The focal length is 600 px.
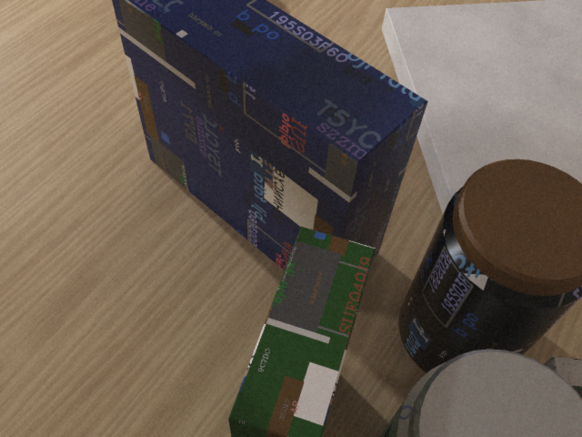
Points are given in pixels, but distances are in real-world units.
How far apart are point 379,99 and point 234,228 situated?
7.23 inches

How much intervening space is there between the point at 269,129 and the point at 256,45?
0.05m

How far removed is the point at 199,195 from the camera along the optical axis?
47.0 cm

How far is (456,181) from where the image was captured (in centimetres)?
46.6

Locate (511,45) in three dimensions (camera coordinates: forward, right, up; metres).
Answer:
(0.559, 0.207, 0.162)

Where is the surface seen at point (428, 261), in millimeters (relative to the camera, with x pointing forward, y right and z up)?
(345, 80, -25)

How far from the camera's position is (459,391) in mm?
253

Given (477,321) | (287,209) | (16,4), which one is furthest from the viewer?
(16,4)

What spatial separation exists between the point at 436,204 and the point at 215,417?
24.0cm

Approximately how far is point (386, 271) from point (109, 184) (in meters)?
0.23

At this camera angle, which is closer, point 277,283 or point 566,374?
point 566,374

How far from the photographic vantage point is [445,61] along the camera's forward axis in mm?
542

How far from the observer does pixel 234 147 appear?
1.239ft

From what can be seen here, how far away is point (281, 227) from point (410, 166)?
15.9 centimetres

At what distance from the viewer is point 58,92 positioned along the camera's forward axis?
1.761ft

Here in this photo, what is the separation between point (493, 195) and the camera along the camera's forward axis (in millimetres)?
307

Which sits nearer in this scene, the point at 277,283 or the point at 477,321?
the point at 477,321

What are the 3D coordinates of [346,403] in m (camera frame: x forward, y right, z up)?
(0.393, 0.036, -0.122)

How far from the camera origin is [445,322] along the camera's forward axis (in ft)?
1.13

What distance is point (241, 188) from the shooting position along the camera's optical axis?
0.41 meters

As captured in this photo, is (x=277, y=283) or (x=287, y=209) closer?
(x=287, y=209)

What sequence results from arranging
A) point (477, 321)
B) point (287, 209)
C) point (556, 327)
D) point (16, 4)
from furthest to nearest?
point (16, 4), point (556, 327), point (287, 209), point (477, 321)

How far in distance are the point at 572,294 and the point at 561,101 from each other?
281 mm
